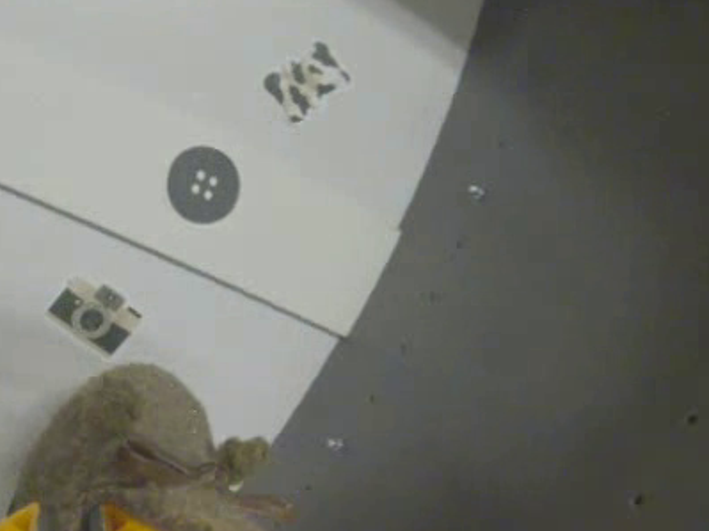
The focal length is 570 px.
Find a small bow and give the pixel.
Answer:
(146, 457)

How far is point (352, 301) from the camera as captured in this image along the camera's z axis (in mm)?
327

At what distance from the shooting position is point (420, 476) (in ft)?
0.775

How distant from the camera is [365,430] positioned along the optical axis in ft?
0.923

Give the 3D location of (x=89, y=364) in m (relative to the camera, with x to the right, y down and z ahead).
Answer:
(-0.129, 0.058, 0.259)

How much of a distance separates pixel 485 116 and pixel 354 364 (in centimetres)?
17.7

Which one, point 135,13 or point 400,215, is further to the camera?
point 400,215

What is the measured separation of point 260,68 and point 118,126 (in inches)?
3.29

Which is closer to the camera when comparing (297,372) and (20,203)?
(20,203)

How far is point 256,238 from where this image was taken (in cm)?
29.0

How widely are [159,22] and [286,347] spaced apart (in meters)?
0.206

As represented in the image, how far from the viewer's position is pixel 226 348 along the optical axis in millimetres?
294

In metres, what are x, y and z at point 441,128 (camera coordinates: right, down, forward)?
(0.061, -0.092, 0.343)

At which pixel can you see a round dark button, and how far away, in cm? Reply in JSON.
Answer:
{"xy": [205, 182], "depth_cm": 27.2}

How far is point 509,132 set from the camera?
0.301 m

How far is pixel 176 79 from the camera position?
0.846 feet

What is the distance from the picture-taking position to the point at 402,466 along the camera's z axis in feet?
0.816

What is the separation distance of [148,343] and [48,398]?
0.061 m
